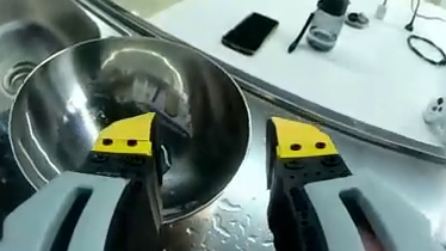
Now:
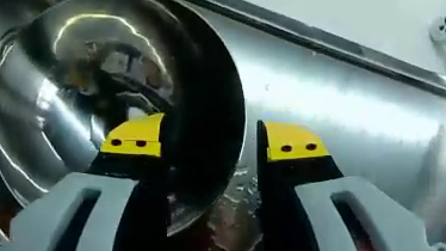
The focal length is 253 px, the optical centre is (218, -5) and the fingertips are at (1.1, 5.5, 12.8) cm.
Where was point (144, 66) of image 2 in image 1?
[169, 100]
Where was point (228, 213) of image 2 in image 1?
[216, 245]
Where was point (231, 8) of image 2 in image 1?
[245, 82]
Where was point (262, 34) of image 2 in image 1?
[268, 105]
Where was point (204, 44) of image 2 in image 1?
[223, 87]
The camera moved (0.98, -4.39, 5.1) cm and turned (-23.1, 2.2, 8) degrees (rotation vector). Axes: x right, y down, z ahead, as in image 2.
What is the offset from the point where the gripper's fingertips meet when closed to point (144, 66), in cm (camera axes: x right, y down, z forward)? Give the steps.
Match in image 1: (169, 100)
Lens distortion: too large to triangulate
Depth by eye ≈ 19.0 cm
Right of the camera ≈ -5.8 cm
Down from the camera ≈ 5.6 cm
From the fingertips = (right, down, depth) - fingertips = (-5.8, 5.6, 19.0) - (1.1, 5.5, 12.8) = (-6.9, 0.1, 6.2) cm
Between the fingers? no
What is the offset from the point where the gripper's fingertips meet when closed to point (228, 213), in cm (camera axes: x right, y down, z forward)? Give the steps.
Match in image 1: (216, 245)
Lens distortion: too large to triangulate
Depth by eye ≈ 15.7 cm
Right of the camera ≈ 0.9 cm
Down from the camera ≈ 18.7 cm
From the fingertips = (right, down, depth) - fingertips = (0.9, 18.7, 15.7) - (1.1, 5.5, 12.8) = (-0.2, 13.2, 2.9) cm
Between the fingers? no
